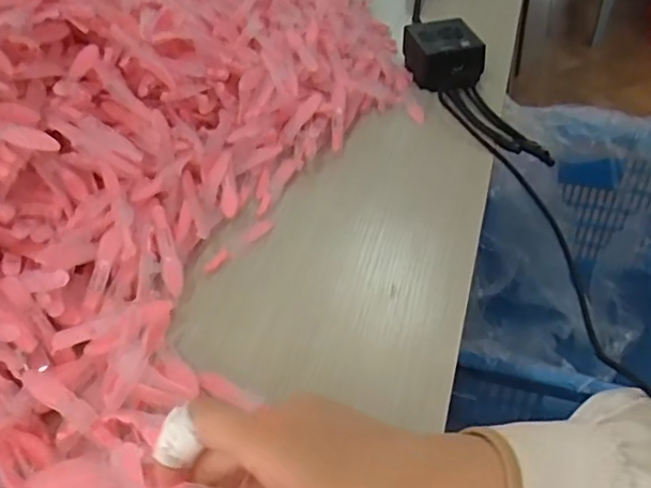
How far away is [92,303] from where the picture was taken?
0.438m

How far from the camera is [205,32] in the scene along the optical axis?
1.991 feet

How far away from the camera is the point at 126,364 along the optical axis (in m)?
0.393

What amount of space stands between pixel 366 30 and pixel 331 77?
0.173 meters

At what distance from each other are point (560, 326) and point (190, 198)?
91.8 cm

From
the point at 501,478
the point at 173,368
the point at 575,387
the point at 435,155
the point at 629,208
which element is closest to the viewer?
the point at 501,478

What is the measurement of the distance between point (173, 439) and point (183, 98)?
1.273 ft

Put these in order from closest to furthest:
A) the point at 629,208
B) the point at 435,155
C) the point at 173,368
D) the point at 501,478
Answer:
the point at 501,478
the point at 173,368
the point at 435,155
the point at 629,208

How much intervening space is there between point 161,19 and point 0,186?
24.9cm

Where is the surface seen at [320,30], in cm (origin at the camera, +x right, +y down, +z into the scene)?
(-0.5, -24.2, 67.3)

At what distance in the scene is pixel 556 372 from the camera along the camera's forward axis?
2.531ft

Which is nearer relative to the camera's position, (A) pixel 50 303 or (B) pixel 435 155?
(A) pixel 50 303

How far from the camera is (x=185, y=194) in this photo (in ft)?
1.710

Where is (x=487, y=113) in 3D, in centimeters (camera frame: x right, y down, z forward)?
(17.4, -14.0, 62.6)

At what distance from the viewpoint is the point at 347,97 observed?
61.6 centimetres

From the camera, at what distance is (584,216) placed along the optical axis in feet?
4.324

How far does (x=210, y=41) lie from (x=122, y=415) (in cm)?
38.2

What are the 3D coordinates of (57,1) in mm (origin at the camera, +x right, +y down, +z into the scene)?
(-233, -212, 538)

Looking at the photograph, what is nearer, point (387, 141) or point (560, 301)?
point (387, 141)

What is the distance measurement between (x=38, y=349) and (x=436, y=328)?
545mm

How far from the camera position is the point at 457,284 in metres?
0.789

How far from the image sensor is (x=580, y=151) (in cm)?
116.1

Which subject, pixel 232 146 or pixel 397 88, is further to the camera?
pixel 397 88
